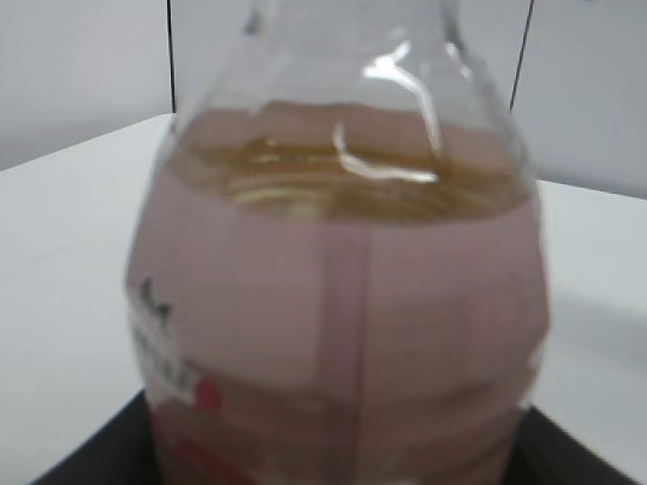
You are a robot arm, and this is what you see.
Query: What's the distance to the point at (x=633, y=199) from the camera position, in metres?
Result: 0.495 m
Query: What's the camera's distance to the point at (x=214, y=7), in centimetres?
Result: 60.7 cm
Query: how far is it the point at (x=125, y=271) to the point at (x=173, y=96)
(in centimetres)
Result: 39.3 cm
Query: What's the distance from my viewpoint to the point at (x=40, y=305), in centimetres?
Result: 31.3 cm
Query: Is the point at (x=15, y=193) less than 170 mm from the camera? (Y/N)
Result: N
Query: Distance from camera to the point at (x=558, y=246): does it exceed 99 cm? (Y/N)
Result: N
